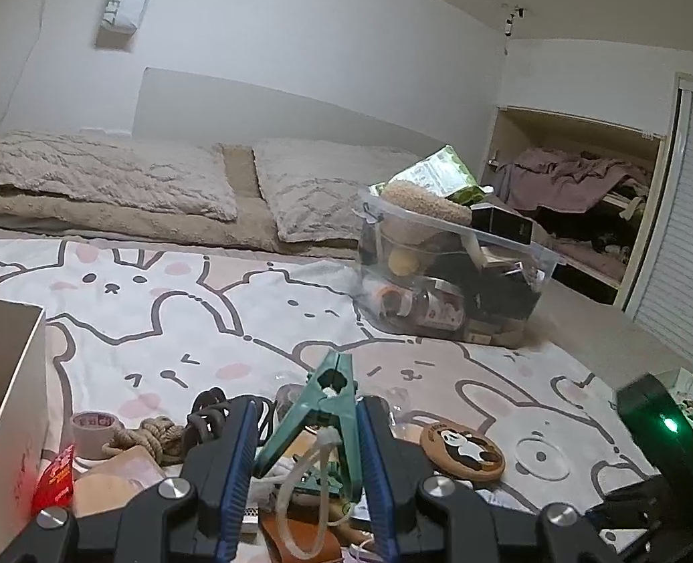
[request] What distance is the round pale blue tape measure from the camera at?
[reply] Not found.
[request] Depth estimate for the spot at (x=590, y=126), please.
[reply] About 126.9 cm.
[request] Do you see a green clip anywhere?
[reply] Yes.
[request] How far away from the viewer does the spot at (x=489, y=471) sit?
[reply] About 34.8 cm.
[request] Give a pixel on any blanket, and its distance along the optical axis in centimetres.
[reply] (x=93, y=182), 73.8 cm
